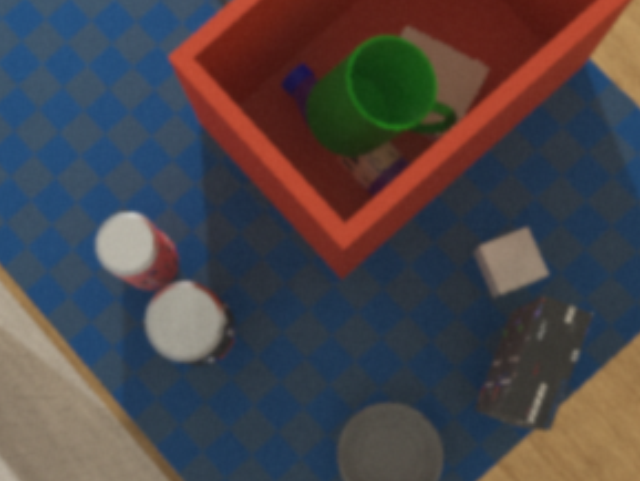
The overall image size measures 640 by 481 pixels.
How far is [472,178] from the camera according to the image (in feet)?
3.66

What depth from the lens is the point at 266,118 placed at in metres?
1.12

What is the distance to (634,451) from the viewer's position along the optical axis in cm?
196.9

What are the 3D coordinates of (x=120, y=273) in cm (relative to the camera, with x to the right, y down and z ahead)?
(-16.4, 2.7, 97.5)

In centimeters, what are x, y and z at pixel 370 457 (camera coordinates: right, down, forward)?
(4.4, 19.3, 107.9)

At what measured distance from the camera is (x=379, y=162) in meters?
1.07

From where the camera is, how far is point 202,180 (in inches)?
44.01

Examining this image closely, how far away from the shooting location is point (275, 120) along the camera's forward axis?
1.12 metres

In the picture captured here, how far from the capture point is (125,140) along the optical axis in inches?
44.24

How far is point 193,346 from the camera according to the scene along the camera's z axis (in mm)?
976

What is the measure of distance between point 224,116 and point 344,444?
0.34 meters
